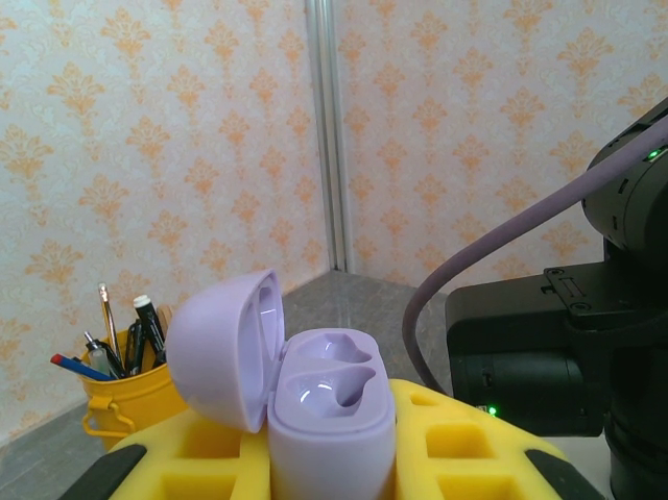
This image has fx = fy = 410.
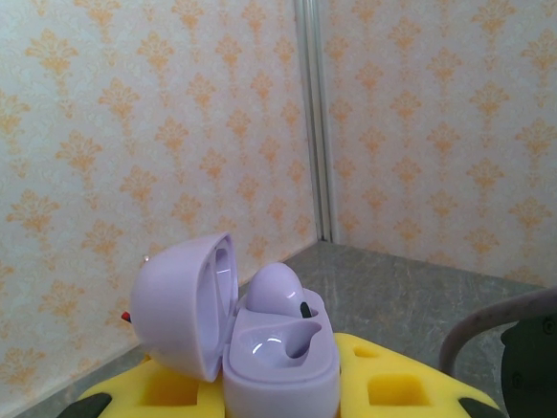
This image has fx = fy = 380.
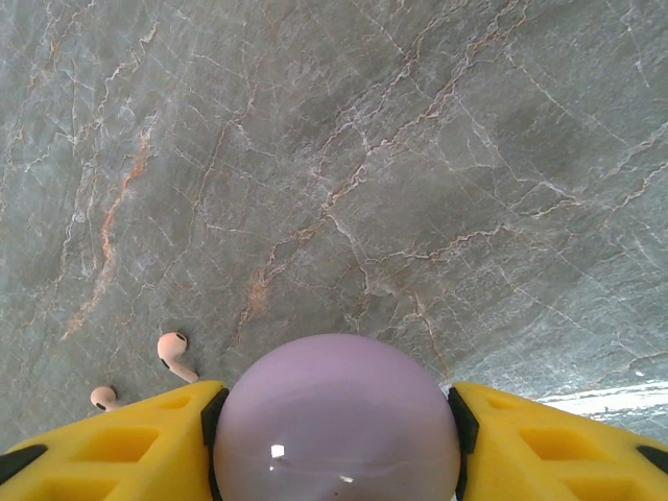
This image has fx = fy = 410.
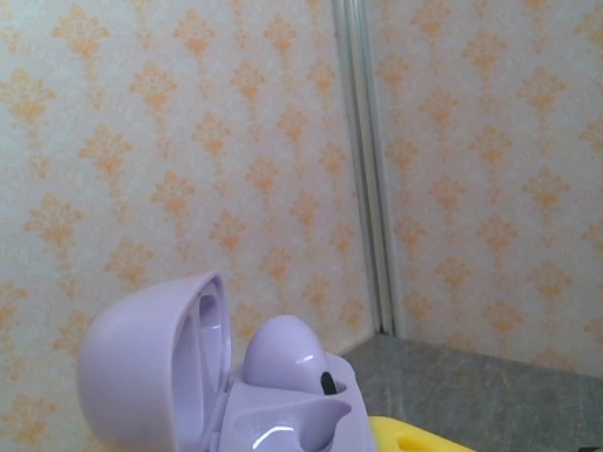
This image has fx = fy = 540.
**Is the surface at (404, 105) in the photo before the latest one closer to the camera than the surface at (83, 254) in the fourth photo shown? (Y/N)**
Y.

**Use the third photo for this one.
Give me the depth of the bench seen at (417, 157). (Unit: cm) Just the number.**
16.2

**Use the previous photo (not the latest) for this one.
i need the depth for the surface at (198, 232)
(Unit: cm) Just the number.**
21.8

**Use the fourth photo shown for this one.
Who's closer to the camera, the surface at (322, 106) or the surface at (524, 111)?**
surface at (524, 111)

